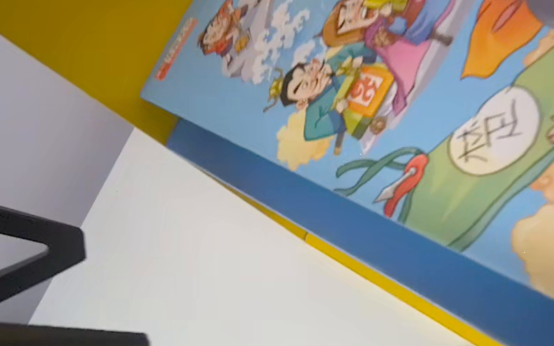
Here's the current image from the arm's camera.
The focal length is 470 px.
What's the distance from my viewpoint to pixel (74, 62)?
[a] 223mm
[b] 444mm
[a]
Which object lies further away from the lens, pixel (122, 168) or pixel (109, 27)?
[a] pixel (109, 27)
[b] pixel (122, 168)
[b]
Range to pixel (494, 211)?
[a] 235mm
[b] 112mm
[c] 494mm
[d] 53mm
[b]
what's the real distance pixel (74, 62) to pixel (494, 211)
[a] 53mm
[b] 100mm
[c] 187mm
[c]
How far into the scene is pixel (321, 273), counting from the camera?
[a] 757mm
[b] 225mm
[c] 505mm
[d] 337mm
[d]
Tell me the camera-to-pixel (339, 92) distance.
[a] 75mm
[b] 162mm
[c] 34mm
[b]
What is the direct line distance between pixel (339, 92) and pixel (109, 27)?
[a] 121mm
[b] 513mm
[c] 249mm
[a]
